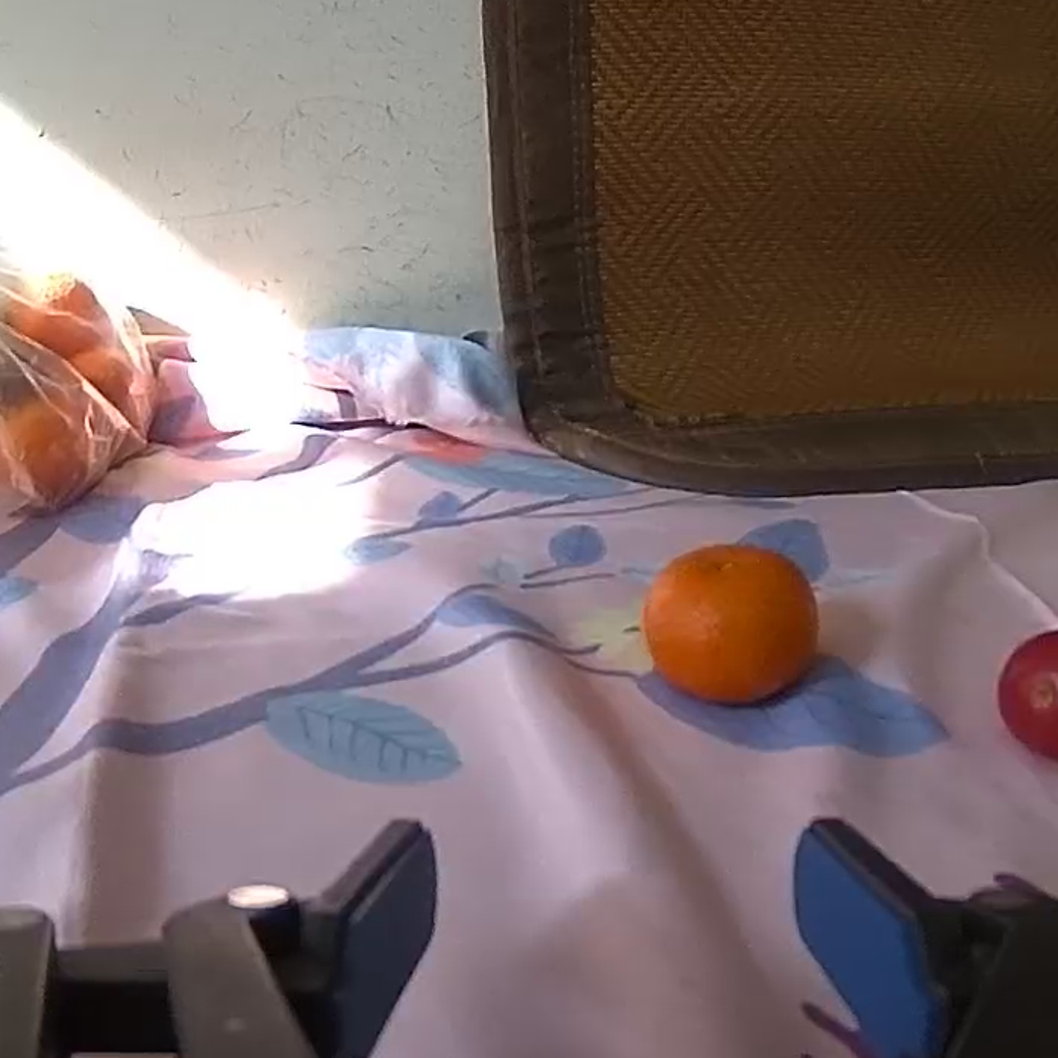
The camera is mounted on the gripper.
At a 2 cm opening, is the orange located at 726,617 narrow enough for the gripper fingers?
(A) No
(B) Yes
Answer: A
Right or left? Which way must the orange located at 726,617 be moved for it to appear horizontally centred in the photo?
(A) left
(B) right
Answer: A
